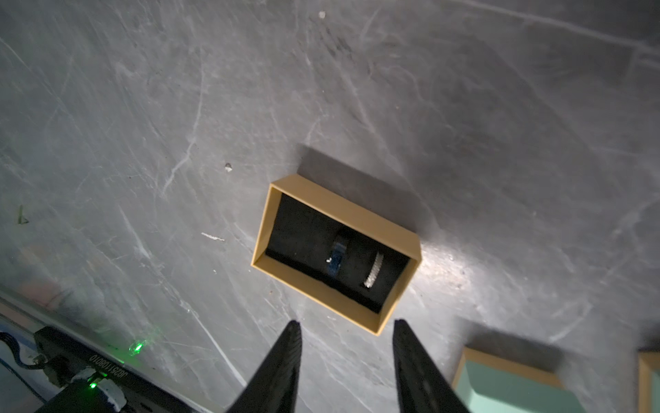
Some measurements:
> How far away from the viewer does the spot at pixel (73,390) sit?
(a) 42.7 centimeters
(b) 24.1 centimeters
(b) 24.1 centimeters
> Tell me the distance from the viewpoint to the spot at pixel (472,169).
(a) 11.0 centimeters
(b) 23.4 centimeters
(a) 11.0 centimeters
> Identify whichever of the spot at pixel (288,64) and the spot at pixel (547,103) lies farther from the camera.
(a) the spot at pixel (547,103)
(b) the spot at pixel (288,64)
(b) the spot at pixel (288,64)
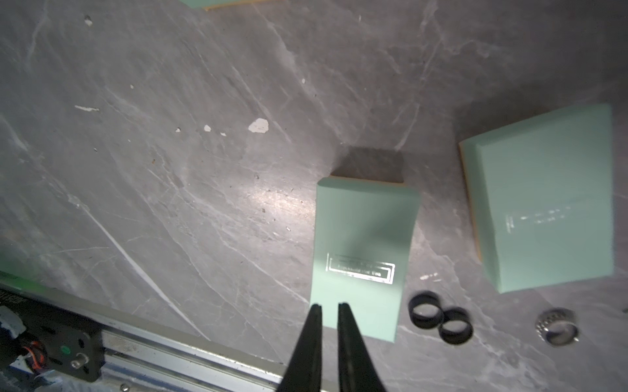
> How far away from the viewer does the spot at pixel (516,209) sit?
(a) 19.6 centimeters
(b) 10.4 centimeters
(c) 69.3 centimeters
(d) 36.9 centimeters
(b) 10.4 centimeters
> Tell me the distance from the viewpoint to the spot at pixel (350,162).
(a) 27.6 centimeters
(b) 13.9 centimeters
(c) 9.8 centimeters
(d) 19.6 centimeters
(b) 13.9 centimeters
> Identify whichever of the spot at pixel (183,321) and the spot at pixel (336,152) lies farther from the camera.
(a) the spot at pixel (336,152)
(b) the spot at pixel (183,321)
(b) the spot at pixel (183,321)
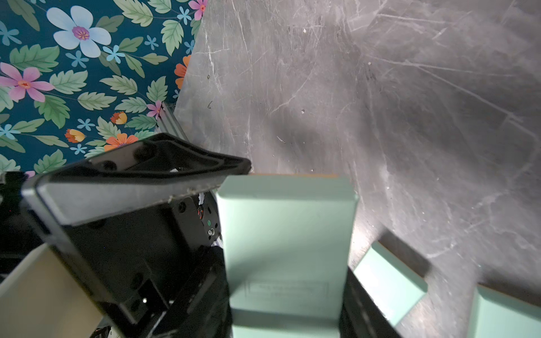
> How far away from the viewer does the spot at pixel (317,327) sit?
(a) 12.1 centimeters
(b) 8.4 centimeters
(b) 8.4 centimeters
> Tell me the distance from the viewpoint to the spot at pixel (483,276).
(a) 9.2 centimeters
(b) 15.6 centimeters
(b) 15.6 centimeters
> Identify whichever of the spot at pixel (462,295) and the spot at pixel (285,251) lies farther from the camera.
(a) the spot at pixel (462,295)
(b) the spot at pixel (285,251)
(a) the spot at pixel (462,295)
